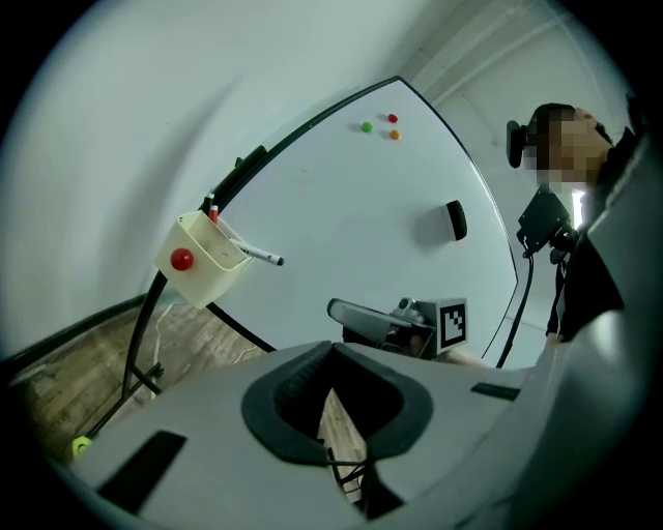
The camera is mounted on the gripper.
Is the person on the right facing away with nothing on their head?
No, they're wearing something on their head.

Tell me the distance between the camera and pixel 341,219.
32.0 cm

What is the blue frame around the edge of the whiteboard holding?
The whiteboard's frame is black, not blue, and it holds the white writing panel.

Compare the small black eraser located at 456,218 with the cream plastic holder box located at 202,258: which one is closer to the camera?
the cream plastic holder box

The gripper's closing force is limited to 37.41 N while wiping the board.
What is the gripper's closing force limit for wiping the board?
The closing force limit is 37.41 N.

Say the depth of pixel 310,251.
31.2 cm

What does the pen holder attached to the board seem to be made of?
The pen holder seems to be made of plastic.

